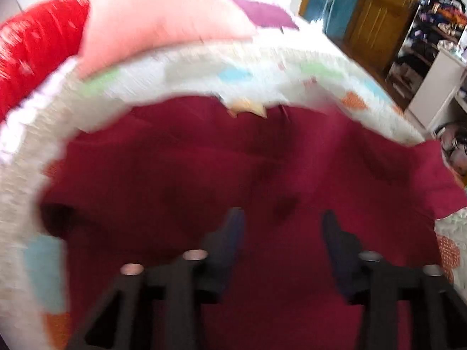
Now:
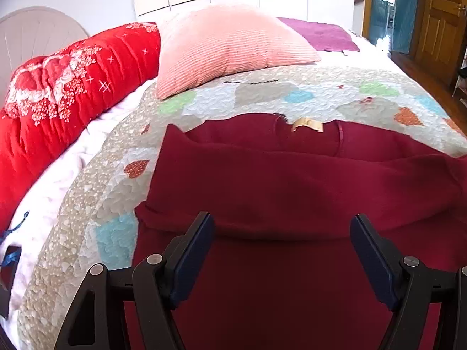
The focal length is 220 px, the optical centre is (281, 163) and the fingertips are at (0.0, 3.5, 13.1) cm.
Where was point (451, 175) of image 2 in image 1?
[404, 163]
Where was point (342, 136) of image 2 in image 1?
[288, 122]
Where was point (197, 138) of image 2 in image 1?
[123, 129]
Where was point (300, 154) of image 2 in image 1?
[245, 144]
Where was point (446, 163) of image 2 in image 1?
[397, 151]
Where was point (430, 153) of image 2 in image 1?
[380, 141]
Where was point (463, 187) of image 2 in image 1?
[416, 176]
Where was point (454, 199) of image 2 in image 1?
[409, 188]
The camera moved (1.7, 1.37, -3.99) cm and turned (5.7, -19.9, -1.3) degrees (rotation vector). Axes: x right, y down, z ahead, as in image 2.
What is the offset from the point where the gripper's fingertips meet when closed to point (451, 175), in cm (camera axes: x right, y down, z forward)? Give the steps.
In image 1: (404, 163)
Lens distortion: too large to triangulate
Depth ≈ 20.8 cm
Right of the camera ≈ 20.9 cm
Down from the camera ≈ 1.5 cm
From the fingertips = (right, down, depth) - fingertips = (20.9, 1.5, 20.8) - (0.0, 3.5, 13.1) = (20.9, -2.0, 7.7) cm
Is that point where the fingertips would close? no
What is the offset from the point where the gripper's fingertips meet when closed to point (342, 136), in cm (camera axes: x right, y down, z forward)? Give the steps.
In image 1: (288, 122)
Lens distortion: too large to triangulate
Depth ≈ 30.3 cm
Right of the camera ≈ 8.8 cm
Down from the camera ≈ -3.8 cm
From the fingertips = (right, down, depth) - fingertips = (8.8, -3.8, 30.3) - (0.0, 3.5, 13.1) = (8.8, -7.3, 17.2) cm
Is that point where the fingertips would close? no
